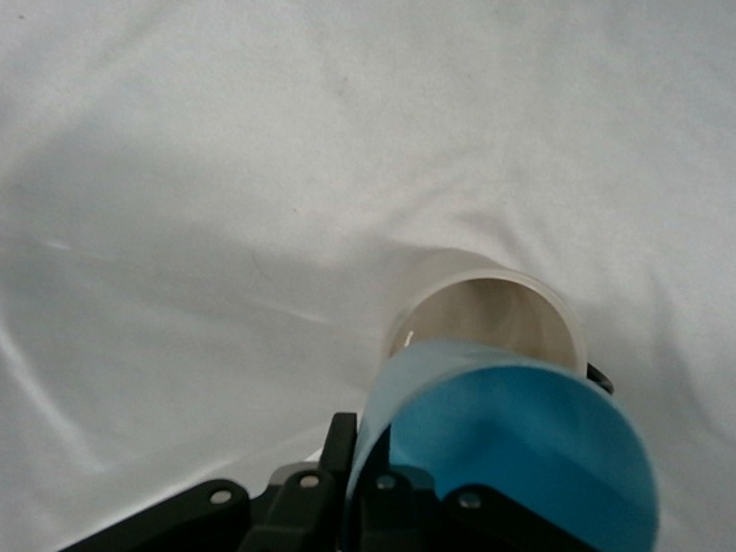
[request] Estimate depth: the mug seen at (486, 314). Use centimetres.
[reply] Depth: 30.3 cm.
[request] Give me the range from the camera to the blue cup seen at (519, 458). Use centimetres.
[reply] The camera is 19.2 cm from the blue cup seen at (519, 458).
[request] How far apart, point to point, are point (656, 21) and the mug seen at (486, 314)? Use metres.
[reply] About 0.193 m.
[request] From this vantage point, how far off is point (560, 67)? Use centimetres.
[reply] It's roughly 28.0 cm from the lens.
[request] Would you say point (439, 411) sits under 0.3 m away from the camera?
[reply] yes
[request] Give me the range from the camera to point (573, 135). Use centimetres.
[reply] Point (573, 135) sits about 28.7 cm away.
